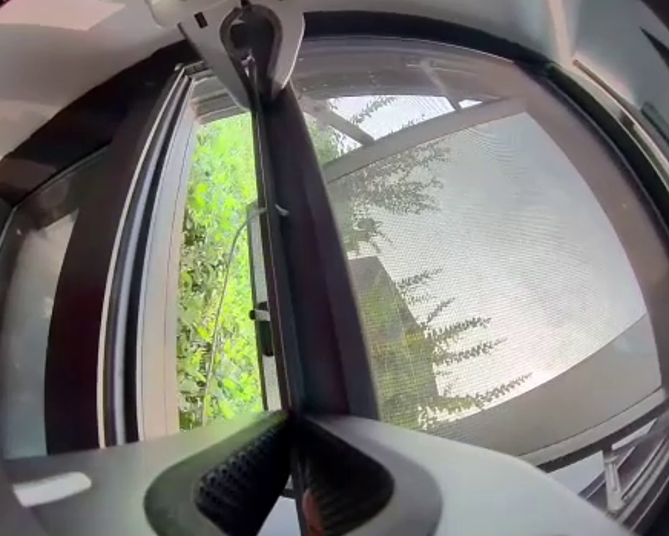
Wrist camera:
Q1. distance camera pixel <257, 426>
A1. About 7.8 cm.

Q2. Estimate the camera's range to pixel <223, 100>.
A2. About 35.9 cm.

Q3. Could you check if pixel <310, 283> is closer to the camera than 20 cm?
A3. Yes.

Q4. Work out how far pixel <257, 426> is from pixel <310, 283>.
A4. About 7.1 cm.

Q5. Find the depth of pixel <370, 231>.
A5. About 46.4 cm.

Q6. Give the depth of pixel <210, 148> relative to the camera.
A6. About 64.3 cm.

Q7. whats closer to the camera pixel <402, 162> or pixel <416, 312>
A7. Pixel <416, 312>.

Q8. Not the pixel distance, the real one: how far is pixel <223, 100> from pixel <402, 162>?
A8. About 38.3 cm.

